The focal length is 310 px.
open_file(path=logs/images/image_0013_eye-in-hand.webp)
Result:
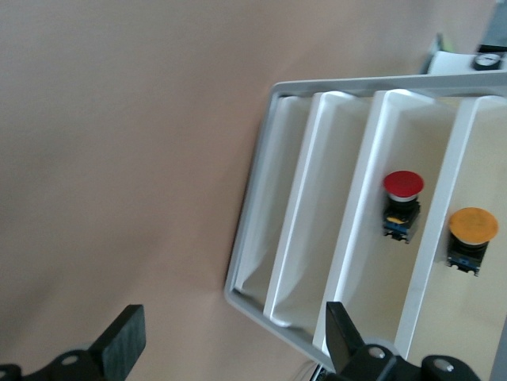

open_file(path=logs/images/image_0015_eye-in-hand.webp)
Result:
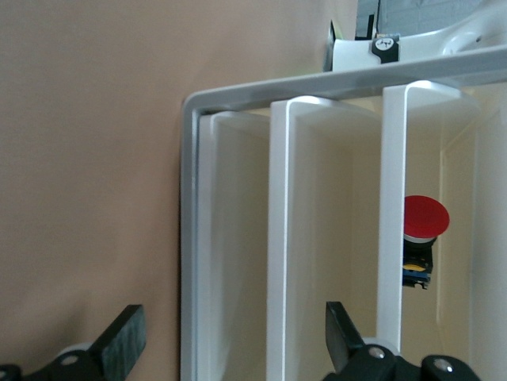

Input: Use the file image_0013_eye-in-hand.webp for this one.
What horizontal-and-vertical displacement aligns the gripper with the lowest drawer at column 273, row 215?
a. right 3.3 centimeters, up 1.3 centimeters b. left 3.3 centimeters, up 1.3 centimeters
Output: a.
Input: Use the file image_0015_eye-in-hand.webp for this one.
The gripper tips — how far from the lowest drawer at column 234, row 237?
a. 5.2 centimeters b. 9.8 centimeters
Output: b.
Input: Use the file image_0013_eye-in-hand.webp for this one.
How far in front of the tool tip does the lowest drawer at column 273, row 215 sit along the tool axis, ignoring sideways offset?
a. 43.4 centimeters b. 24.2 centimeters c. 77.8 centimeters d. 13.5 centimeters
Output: b.
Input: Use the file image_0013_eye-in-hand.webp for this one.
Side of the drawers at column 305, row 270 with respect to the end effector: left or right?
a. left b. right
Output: b.
